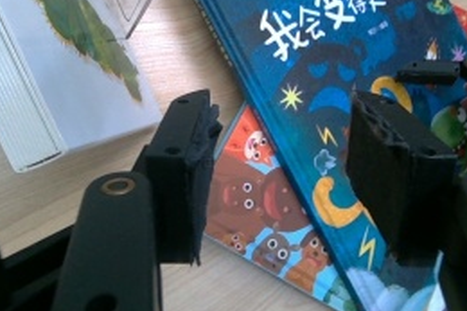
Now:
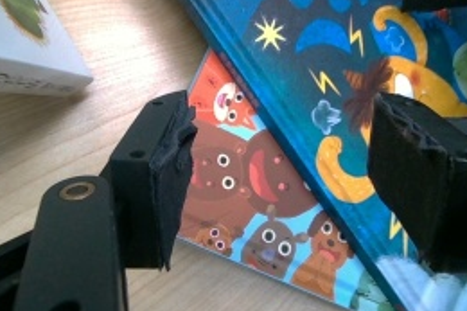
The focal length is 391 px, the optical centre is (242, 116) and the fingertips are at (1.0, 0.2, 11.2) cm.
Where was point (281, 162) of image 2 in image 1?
[287, 192]
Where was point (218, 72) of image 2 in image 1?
[250, 123]
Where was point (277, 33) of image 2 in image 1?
[297, 96]
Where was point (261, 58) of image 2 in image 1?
[282, 115]
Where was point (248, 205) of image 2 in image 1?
[261, 221]
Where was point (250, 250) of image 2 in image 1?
[258, 252]
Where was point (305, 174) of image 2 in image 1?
[303, 202]
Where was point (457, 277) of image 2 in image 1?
[406, 289]
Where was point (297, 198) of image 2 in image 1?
[295, 219]
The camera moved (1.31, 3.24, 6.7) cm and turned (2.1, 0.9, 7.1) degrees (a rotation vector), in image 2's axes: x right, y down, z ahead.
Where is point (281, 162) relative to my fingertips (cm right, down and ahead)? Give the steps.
Match in image 1: (287, 192)
Lens distortion: small
With the camera's turn undone = (287, 192) rotated by (-2.1, -0.9, -7.1) degrees = (291, 201)
Shift in y = 201 - 162 = 39 px
Pixels from centre = 201 - 116 = 85 px
Depth = (focal length * move down - pixels from centre * move ahead) / shift = (391 * 3.24 - 85 * 6.7) / 39 = (1266.84 - 569.5) / 39 = 697.34 / 39 = 17.9 cm
Right of the camera = (x - centre x) * depth / focal length = (281 - 242) * 17.9 / 391 = 1.8 cm
Down from the camera = (y - centre y) * depth / focal length = (162 - 116) * 17.9 / 391 = 2.1 cm
Offset = (right, down, depth) - fingertips = (1.8, 2.1, 17.9) - (1.0, 0.2, 11.2) = (0.8, 1.9, 6.7) cm
Would closing now pinch that exact spot? no
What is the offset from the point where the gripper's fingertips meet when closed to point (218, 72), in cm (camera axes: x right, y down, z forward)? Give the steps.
Match in image 1: (250, 123)
Lens distortion: small
With the camera's turn undone = (250, 123) rotated by (-2.1, -0.9, -7.1) degrees = (246, 137)
Shift in y = 137 - 72 = 65 px
Pixels from centre = 137 - 116 = 21 px
Depth = (focal length * move down - pixels from centre * move ahead) / shift = (391 * 3.24 - 21 * 6.7) / 65 = (1266.84 - 140.7) / 65 = 1126.14 / 65 = 17.3 cm
Right of the camera = (x - centre x) * depth / focal length = (218 - 242) * 17.3 / 391 = -1.1 cm
Down from the camera = (y - centre y) * depth / focal length = (72 - 116) * 17.3 / 391 = -1.9 cm
Offset = (right, down, depth) - fingertips = (-1.1, -1.9, 17.3) - (1.0, 0.2, 11.2) = (-2.1, -2.1, 6.1) cm
Would closing now pinch that exact spot? no
